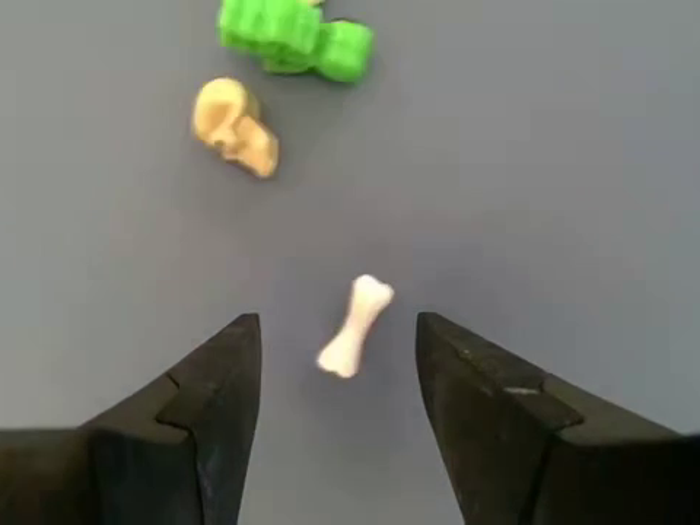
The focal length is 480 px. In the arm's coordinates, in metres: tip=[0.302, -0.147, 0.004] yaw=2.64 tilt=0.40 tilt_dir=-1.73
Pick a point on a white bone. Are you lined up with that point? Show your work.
White bone: at (353, 327)
Where the gripper would land: (341, 335)
Error right in the image: about 0.002 m
Error up in the image: about 0.002 m
Image right, in the arm's axes = (cos(yaw), sin(yaw)) = (cos(2.64), sin(2.64)) = (-0.877, 0.481)
Image up, in the arm's axes = (-sin(yaw), cos(yaw)) = (-0.481, -0.877)
Move = error right * image right + error up * image up = 0.002 * (-0.877, 0.481) + 0.002 * (-0.481, -0.877) = (-0.003, -0.001) m
Target = tip + move = (0.302, -0.147) + (-0.003, -0.001) = (0.299, -0.148) m
Length of the move = sqrt((-0.003)^2 + (-0.001)^2) = 0.003 m
Lined up (within 0.02 m)? 0.003 < 0.02, so yes
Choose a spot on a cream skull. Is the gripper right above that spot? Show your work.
Cream skull: at (234, 127)
Where the gripper would land: (341, 335)
Error right in the image: about -0.024 m
Error up in the image: about 0.048 m
Image right, in the arm's axes = (cos(yaw), sin(yaw)) = (cos(2.64), sin(2.64)) = (-0.877, 0.481)
Image up, in the arm's axes = (-sin(yaw), cos(yaw)) = (-0.481, -0.877)
Move = error right * image right + error up * image up = -0.024 * (-0.877, 0.481) + 0.048 * (-0.481, -0.877) = (-0.002, -0.054) m
Target = tip + move = (0.302, -0.147) + (-0.002, -0.054) = (0.300, -0.201) m
Length of the move = sqrt((-0.002)^2 + (-0.054)^2) = 0.054 m
Lined up (within 0.02 m)? 0.054 >= 0.02, so no
